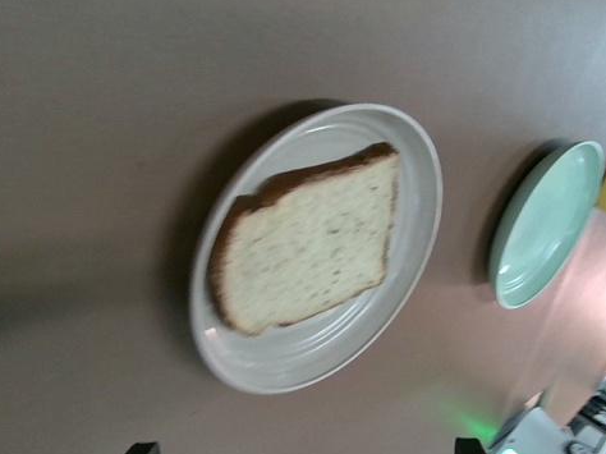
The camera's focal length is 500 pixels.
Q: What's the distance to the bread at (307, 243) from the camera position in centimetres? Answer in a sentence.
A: It's 30.3 cm away.
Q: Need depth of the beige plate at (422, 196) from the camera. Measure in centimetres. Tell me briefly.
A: Close to 35.6 cm.
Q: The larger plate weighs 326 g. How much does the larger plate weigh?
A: The larger plate weighs 326 g.
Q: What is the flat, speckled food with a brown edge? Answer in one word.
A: Bread
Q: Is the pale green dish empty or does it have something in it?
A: The pale green dish is empty.
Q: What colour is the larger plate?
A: White
